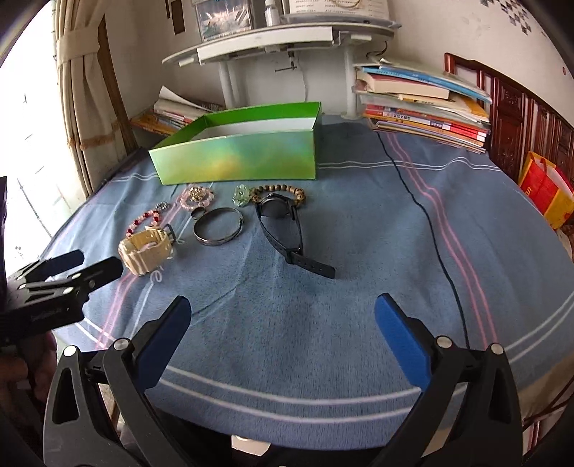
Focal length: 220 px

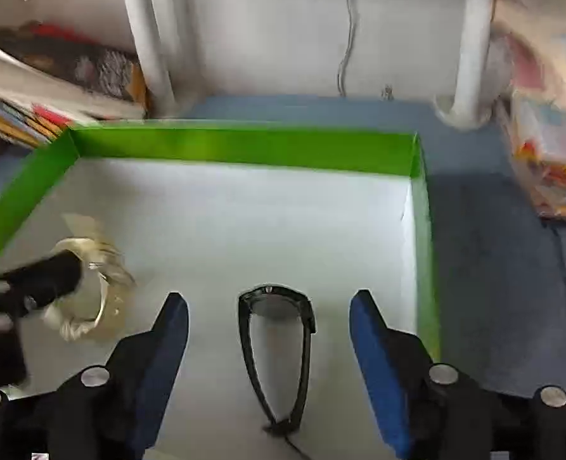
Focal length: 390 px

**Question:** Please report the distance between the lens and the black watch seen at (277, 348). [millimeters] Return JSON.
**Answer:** {"value_mm": 207}

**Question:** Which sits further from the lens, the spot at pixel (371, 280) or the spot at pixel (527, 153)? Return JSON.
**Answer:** {"value": "spot at pixel (527, 153)"}

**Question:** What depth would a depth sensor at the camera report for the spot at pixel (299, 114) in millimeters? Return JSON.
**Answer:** {"value_mm": 426}

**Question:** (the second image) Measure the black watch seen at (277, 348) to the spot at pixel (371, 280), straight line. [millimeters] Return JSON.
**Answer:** {"value_mm": 70}

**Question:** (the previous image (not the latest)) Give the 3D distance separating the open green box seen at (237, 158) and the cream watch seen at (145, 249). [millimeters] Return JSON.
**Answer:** {"value_mm": 175}

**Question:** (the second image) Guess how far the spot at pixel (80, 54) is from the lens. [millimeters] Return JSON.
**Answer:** {"value_mm": 387}

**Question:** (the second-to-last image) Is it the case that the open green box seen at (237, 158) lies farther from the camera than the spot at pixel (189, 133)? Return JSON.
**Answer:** {"value": false}

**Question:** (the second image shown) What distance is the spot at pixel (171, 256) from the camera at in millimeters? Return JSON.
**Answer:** {"value_mm": 258}

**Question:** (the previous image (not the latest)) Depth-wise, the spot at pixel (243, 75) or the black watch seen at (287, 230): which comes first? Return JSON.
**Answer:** {"value": "black watch seen at (287, 230)"}

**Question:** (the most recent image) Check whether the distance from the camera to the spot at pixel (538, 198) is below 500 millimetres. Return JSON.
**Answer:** {"value": true}

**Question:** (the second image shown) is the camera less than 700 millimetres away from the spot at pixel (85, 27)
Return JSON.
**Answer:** {"value": true}

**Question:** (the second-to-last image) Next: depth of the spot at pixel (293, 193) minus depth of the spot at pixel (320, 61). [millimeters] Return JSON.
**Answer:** {"value_mm": -205}

